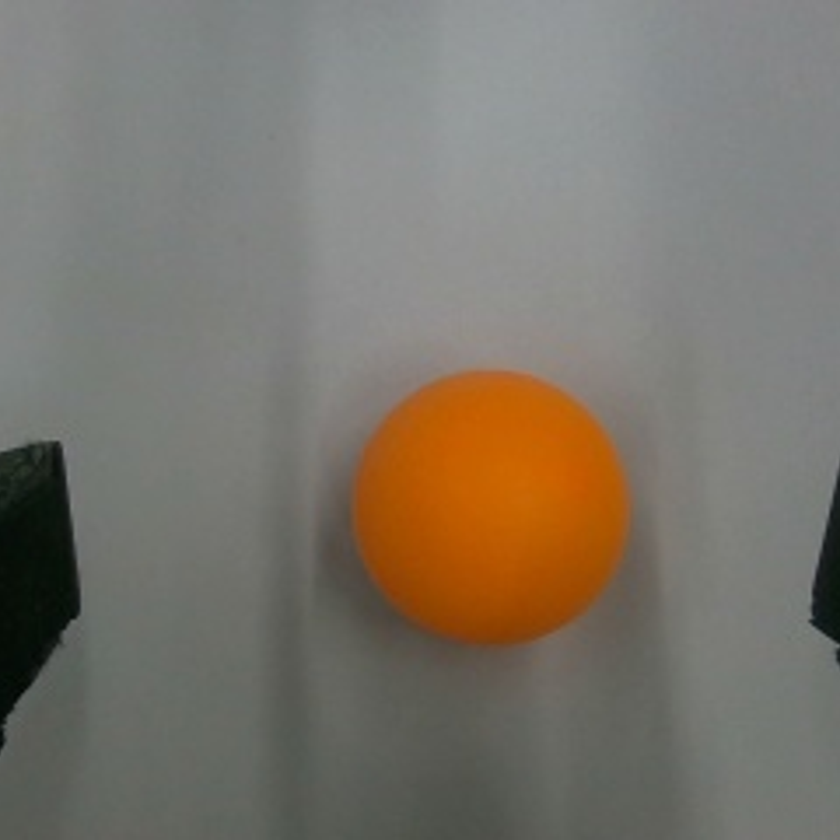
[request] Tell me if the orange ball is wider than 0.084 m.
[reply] No
